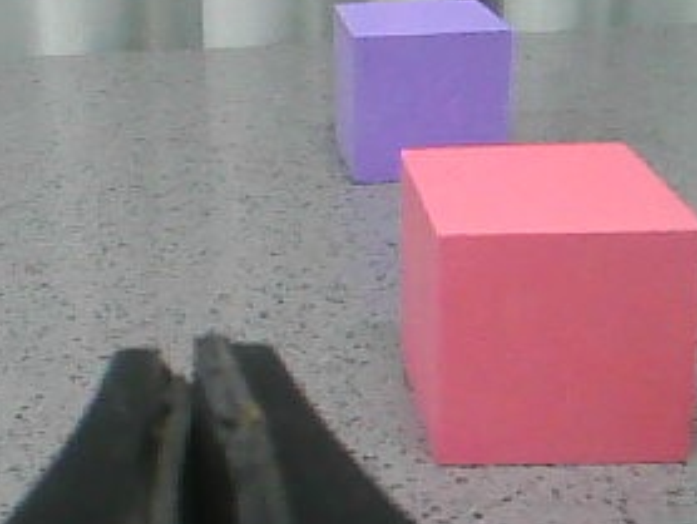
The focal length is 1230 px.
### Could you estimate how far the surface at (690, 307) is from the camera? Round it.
In this image, the depth of the surface at (690, 307) is roughly 30 cm.

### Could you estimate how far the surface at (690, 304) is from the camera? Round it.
In this image, the depth of the surface at (690, 304) is roughly 30 cm.

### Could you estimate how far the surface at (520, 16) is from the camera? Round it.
In this image, the depth of the surface at (520, 16) is roughly 73 cm.

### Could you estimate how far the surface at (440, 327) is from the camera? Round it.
In this image, the depth of the surface at (440, 327) is roughly 30 cm.

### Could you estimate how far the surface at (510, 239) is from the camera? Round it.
In this image, the depth of the surface at (510, 239) is roughly 29 cm.

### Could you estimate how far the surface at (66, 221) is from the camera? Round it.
In this image, the depth of the surface at (66, 221) is roughly 45 cm.

